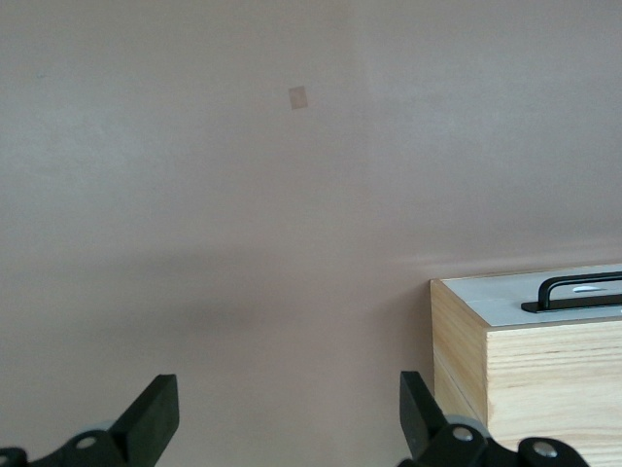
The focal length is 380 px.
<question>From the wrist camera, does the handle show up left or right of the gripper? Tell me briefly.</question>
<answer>Right, judging by the image.</answer>
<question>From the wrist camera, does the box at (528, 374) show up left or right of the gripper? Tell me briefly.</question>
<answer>Right, judging by the image.</answer>
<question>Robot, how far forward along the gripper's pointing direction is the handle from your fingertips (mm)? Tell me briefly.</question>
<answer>Approximately 251 mm.</answer>
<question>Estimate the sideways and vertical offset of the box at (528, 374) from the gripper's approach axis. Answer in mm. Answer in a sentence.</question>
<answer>It's 229 mm right and 96 mm down.</answer>
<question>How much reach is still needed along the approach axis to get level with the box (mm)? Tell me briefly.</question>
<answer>Roughly 211 mm.</answer>
